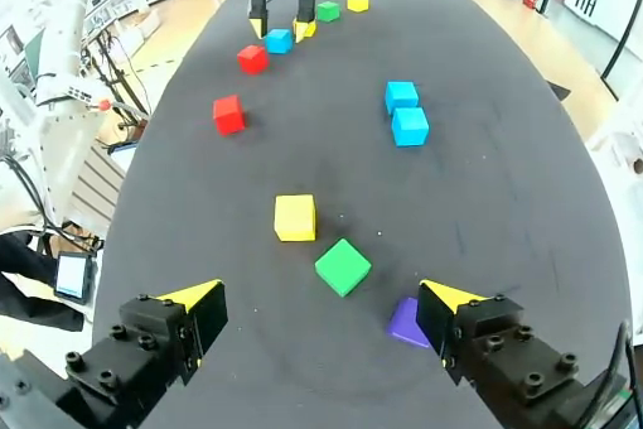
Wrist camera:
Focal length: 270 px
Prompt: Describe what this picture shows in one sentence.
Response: A gripper with black, yellow-tipped fingers hovers over a dark table scattered with colourful cubes, with another gripper at the far end.

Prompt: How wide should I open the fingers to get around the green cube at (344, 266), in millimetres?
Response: 33

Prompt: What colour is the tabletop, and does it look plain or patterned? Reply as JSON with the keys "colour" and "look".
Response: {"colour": "dark grey", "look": "plain"}

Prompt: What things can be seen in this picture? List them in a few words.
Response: Coloured cubes, dark table, robot grippers, cables

